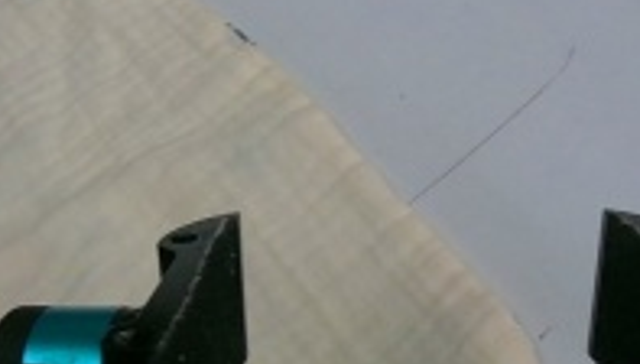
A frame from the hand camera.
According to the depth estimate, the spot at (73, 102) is 25.7 cm from the camera.
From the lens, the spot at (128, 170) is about 23.4 cm away.
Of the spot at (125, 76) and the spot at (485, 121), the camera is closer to the spot at (485, 121).
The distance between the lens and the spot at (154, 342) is 7.2 cm.
